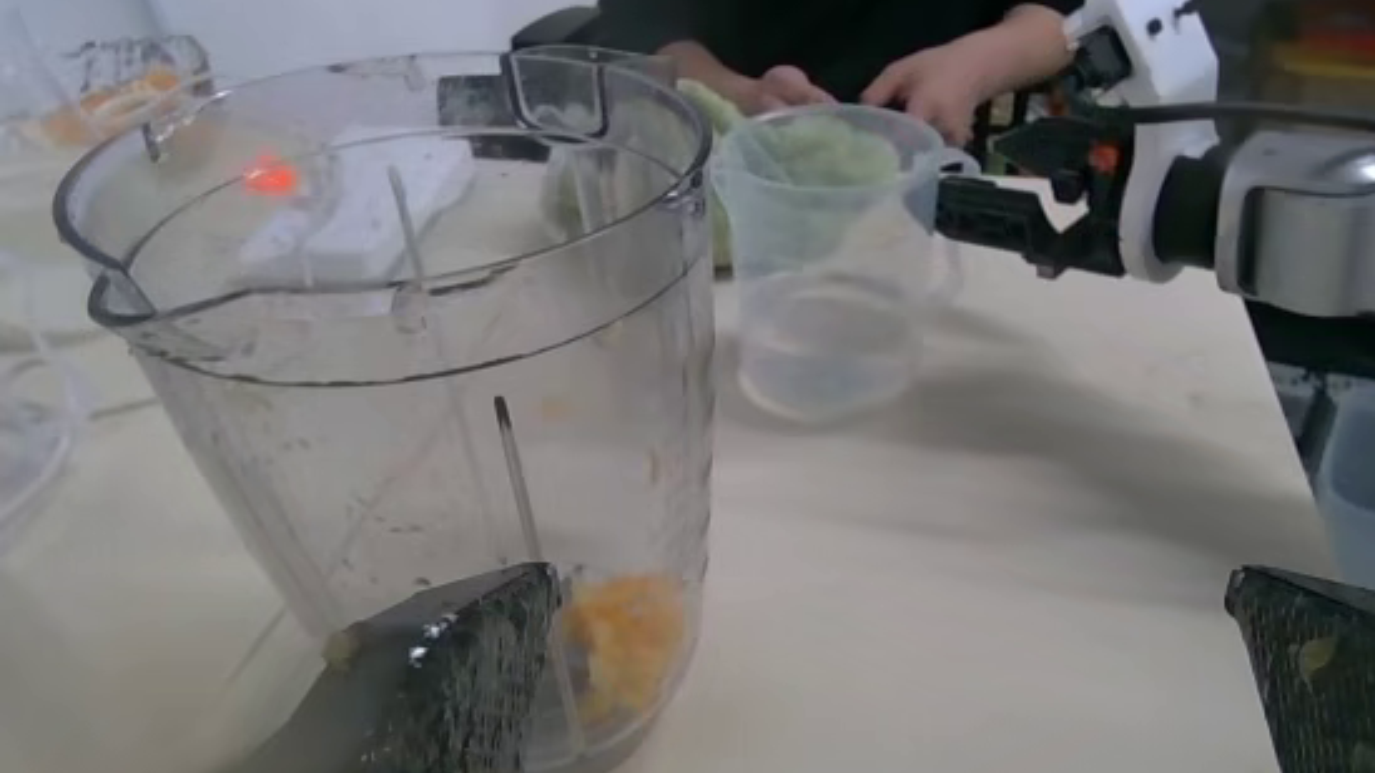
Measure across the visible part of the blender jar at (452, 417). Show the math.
True size: about 11.6 cm
Edges: (173, 424), (712, 412)
Size in the image = sqrt((712 - 173)^2 + (424 - 412)^2) = 539 px
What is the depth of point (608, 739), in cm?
28.6
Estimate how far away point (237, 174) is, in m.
0.23
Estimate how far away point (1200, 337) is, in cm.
49.3
